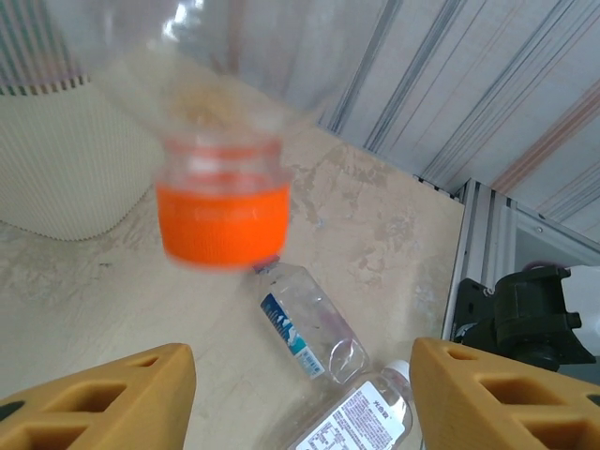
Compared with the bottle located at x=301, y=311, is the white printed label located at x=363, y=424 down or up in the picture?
Down.
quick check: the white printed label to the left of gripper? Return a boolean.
False
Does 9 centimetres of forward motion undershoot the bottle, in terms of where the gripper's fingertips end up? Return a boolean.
True
